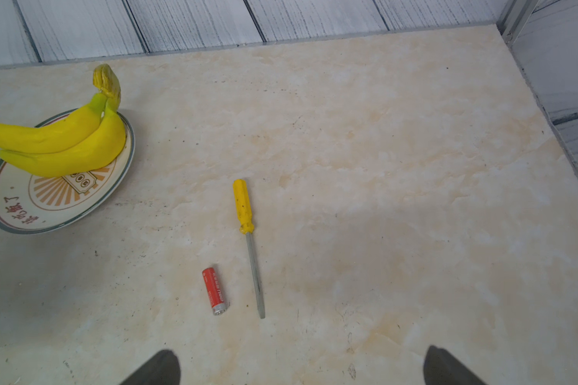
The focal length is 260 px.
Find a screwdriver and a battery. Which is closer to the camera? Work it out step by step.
Screwdriver: at (245, 204), depth ≈ 31.0 cm
Battery: at (213, 291), depth ≈ 27.2 cm
Comparison: 27.2 < 31.0
Closer to the camera: battery
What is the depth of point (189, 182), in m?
0.35
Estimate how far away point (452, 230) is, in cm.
29.2
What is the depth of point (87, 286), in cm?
29.9
